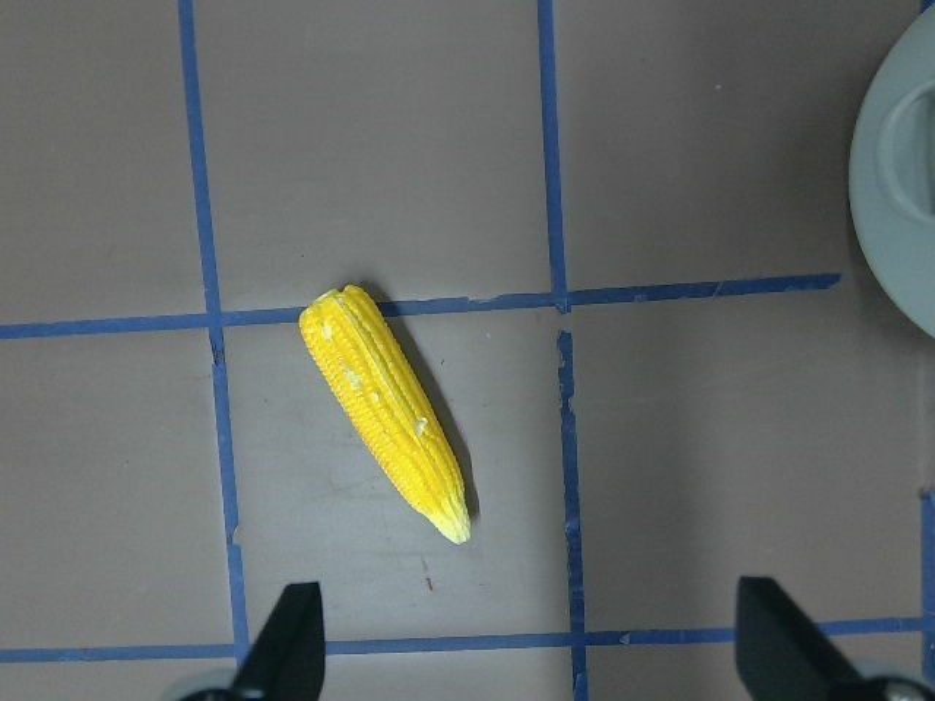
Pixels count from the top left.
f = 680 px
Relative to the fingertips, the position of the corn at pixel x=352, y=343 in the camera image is higher.
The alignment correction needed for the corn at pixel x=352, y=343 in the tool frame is 88 millimeters left and 34 millimeters up.
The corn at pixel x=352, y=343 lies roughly 279 millimeters from the fingertips.
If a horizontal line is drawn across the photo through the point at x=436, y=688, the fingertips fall above it.
